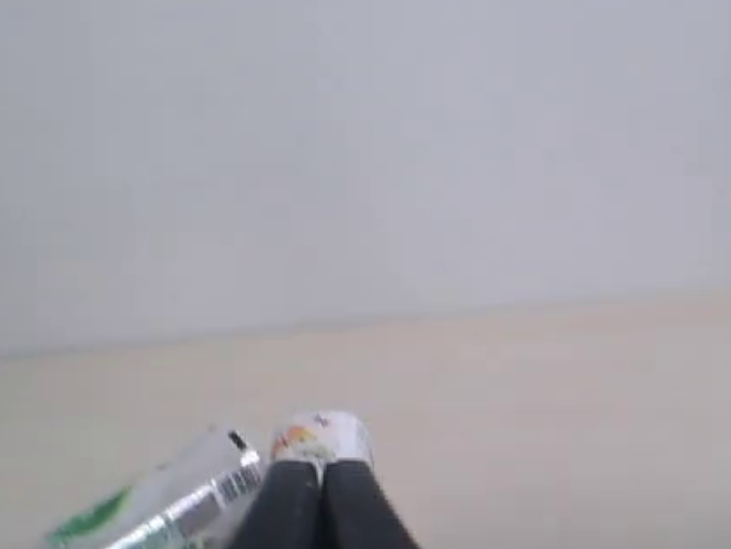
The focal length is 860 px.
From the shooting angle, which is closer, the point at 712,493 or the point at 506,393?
the point at 712,493

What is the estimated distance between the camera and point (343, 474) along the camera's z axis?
110mm

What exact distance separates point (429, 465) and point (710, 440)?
6.70 inches

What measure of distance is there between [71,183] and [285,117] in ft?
0.66

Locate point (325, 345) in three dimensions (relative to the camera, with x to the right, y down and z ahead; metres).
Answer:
(-0.033, 0.060, 0.723)

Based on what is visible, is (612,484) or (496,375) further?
(496,375)

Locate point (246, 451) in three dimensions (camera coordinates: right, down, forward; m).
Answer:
(-0.073, 0.109, 0.532)

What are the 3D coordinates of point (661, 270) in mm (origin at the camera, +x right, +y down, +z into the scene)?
(228, -3, 687)

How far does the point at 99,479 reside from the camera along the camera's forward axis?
0.62 meters

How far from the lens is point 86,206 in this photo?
0.73 metres

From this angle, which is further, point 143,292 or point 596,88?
point 143,292

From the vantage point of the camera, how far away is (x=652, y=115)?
63.3cm

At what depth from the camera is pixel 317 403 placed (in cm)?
65.2

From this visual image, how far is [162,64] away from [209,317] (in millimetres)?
231

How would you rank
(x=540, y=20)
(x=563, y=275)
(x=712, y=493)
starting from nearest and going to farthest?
1. (x=712, y=493)
2. (x=540, y=20)
3. (x=563, y=275)

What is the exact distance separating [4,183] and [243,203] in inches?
8.25

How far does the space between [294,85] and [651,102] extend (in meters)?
0.26

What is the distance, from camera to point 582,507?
20.07 inches

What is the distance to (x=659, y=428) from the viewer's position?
0.56 meters

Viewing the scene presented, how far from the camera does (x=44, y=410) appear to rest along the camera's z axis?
717 mm

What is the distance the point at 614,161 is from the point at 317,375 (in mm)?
277

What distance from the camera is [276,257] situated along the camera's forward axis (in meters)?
0.73

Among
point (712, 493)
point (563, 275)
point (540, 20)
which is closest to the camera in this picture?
point (712, 493)
